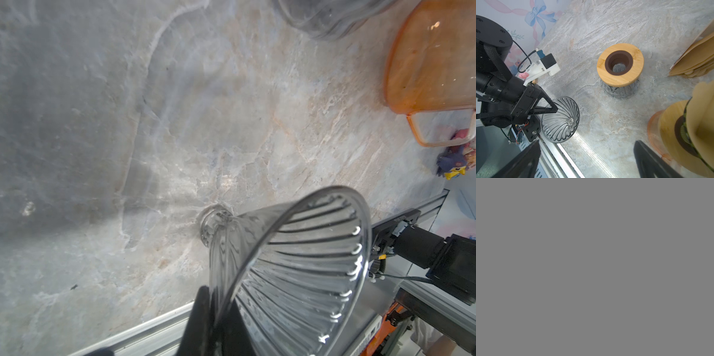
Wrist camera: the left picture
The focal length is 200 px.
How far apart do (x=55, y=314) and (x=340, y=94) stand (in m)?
0.274

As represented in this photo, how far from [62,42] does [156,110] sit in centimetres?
4.6

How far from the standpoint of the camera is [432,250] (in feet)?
1.248

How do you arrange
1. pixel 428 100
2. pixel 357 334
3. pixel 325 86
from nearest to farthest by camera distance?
pixel 325 86 < pixel 428 100 < pixel 357 334

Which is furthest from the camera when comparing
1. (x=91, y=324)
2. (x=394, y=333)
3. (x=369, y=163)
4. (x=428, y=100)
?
(x=394, y=333)

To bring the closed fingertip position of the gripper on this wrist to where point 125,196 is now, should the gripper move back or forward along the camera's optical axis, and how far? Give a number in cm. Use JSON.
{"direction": "forward", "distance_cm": 2.2}

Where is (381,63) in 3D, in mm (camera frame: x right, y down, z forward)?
(144, -109, 223)

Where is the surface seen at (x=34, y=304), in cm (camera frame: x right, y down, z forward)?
(-12.0, 7.0, 10.4)

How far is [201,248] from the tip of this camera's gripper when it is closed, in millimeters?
74

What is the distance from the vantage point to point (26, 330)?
0.344 ft

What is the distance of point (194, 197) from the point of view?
0.471 ft

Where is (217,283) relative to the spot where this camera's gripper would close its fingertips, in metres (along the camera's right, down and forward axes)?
(0.002, -0.011, -0.010)

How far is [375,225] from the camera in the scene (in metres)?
0.385

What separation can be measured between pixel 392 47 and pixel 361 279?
0.209 m

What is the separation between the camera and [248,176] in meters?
0.168

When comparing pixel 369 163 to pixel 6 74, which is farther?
pixel 369 163

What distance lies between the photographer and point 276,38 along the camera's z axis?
0.142 metres

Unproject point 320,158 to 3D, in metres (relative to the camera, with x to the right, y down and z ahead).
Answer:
(0.084, -0.018, 0.218)

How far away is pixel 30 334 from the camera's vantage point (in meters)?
0.107

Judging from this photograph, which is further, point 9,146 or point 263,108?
point 263,108

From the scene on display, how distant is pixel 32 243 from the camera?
94 mm

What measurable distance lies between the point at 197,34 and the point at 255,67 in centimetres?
4.4

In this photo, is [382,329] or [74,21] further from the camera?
[382,329]

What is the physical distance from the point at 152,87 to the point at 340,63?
0.164 metres

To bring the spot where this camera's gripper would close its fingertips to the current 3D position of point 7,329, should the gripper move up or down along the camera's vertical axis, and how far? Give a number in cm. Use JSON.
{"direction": "down", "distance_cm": 2.9}

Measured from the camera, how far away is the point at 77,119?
0.297ft

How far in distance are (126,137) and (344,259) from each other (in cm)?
14.5
